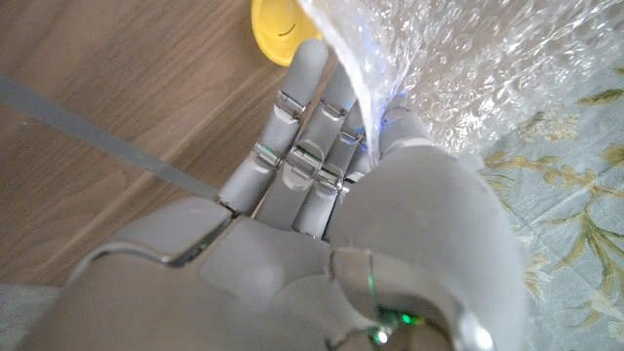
I'd like the distance from the camera to the point at column 238, row 108. Give it in cm.
Answer:
Depth: 22.1 centimeters.
Check which of the point at column 140, row 182 and the point at column 532, row 140 is farther from the camera.
Answer:
That's the point at column 532, row 140.
What's the depth of the point at column 65, row 105 in this frame, in cm?
Answer:
The point at column 65, row 105 sits about 16.7 centimeters away.
How far away from the viewer does the point at column 71, row 260 sit, in cm?
Answer:
The depth is 26.9 centimeters.
